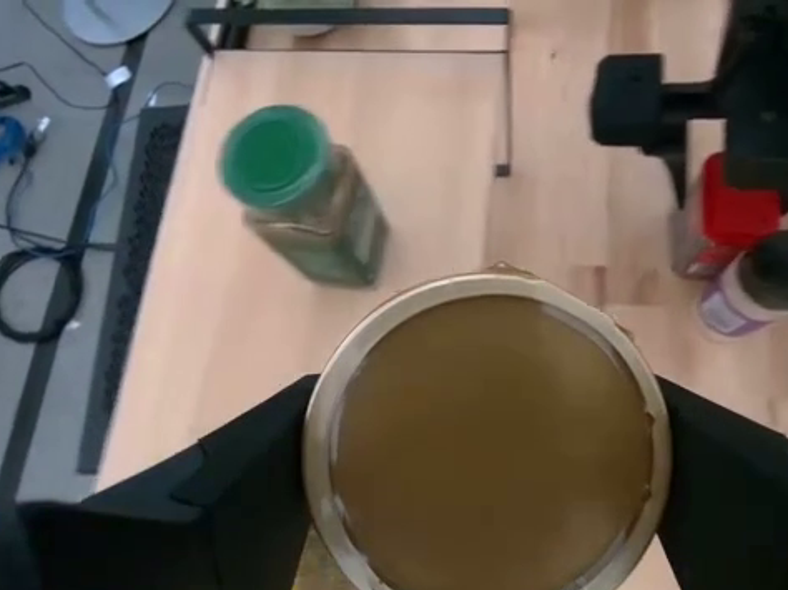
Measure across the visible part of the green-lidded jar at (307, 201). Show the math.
Real size ~ 5.3 cm
Edge pixels: (267, 242), (353, 156)
Size in pixels = sqrt((353 - 267)**2 + (242 - 156)**2) = 122 px
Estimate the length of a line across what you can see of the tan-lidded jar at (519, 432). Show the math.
Real size ~ 5.7 cm
Edge pixels: (306, 432), (669, 432)
Size in pixels = 669 - 306 = 363 px
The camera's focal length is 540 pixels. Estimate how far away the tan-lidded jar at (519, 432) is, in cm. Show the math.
Distance = focal length * real size / size in pixels = 540 * 5.7 / 363 = 8.5 cm
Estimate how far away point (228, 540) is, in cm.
6.2
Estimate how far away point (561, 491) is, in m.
0.08
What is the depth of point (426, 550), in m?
0.08
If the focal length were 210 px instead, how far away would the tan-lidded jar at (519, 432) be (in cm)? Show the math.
Distance = focal length * real size / size in pixels = 210 * 5.7 / 363 = 3.3 cm
